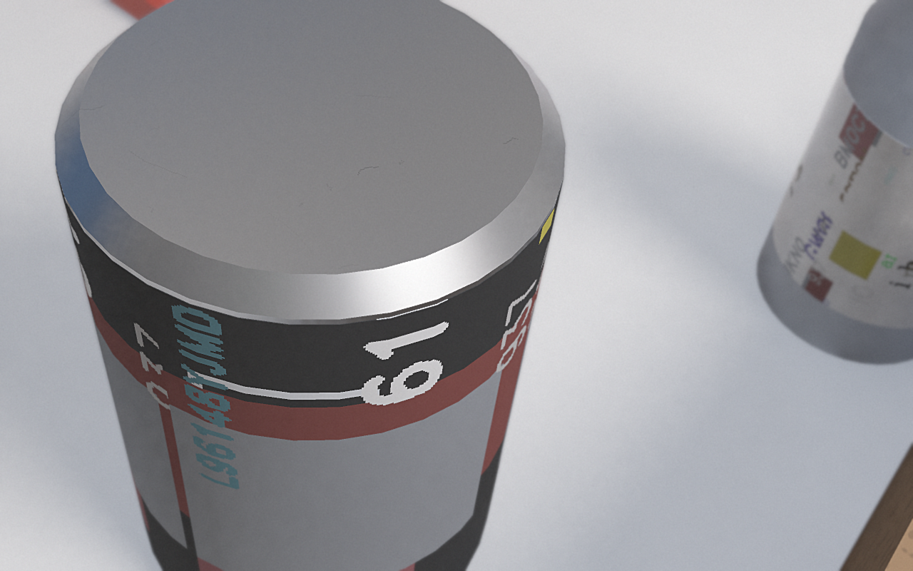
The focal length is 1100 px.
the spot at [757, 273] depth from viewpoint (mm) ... 297
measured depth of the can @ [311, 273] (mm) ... 138
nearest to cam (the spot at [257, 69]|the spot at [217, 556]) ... spot at [257, 69]
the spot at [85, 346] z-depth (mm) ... 262
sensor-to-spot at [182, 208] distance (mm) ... 143
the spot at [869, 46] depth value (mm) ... 235
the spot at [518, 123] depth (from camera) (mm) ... 160
